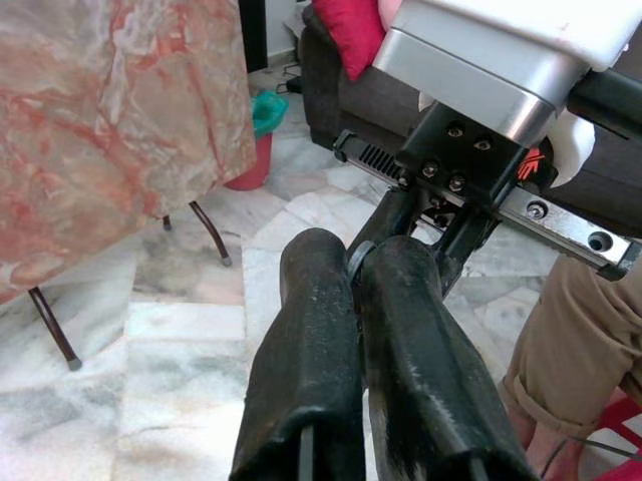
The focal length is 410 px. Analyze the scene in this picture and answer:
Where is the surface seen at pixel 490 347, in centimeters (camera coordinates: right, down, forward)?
(43.8, 29.3, 106.0)

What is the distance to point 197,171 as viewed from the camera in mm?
1055

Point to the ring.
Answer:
(358,261)

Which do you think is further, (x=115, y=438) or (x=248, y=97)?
(x=248, y=97)

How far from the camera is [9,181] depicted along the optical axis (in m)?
0.729

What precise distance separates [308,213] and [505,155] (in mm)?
1321

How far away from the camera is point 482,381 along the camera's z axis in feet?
0.228

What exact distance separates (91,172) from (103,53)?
236 mm

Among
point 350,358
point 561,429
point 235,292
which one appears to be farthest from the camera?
point 235,292

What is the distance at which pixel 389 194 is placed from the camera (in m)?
0.154

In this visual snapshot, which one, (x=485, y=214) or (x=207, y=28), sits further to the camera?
(x=207, y=28)

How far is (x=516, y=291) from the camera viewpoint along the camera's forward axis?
122.4 cm

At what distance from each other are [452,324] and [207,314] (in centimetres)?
109.7

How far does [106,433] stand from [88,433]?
38mm

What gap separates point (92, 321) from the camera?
106.5cm

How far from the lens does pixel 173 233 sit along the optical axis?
4.347ft

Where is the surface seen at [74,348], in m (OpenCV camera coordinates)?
(-0.617, 0.280, 1.002)

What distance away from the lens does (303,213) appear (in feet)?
4.723
